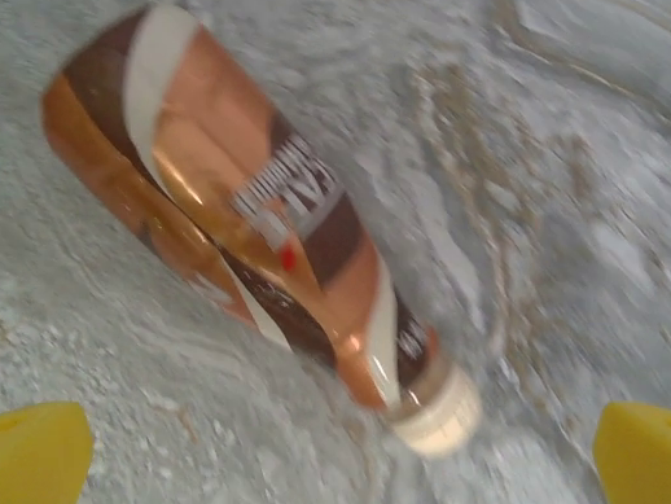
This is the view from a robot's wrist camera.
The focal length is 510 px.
| sensor-to-brown bottle at (263, 227) distance | 0.137 meters |
| distance camera to point (579, 498) | 0.208 meters |
| point (627, 454) distance from viewpoint | 0.085 meters |
| nearest pick (point (422, 33), point (101, 17)) | point (101, 17) |
| depth to point (224, 31) | 0.201 meters |
